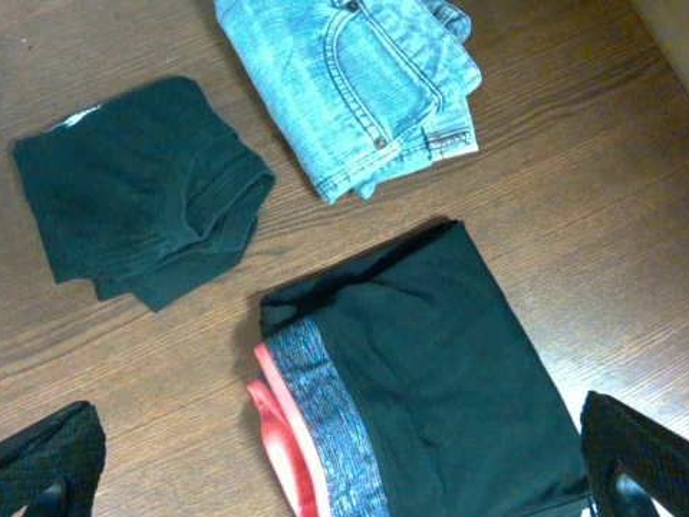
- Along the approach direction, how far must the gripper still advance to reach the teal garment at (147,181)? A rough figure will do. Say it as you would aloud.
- twenty-six centimetres
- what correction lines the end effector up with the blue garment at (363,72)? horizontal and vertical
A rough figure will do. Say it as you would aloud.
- three centimetres right, five centimetres up
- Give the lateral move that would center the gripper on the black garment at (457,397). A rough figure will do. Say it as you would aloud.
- nine centimetres right
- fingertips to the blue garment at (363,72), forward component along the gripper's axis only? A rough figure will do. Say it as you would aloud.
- thirty centimetres
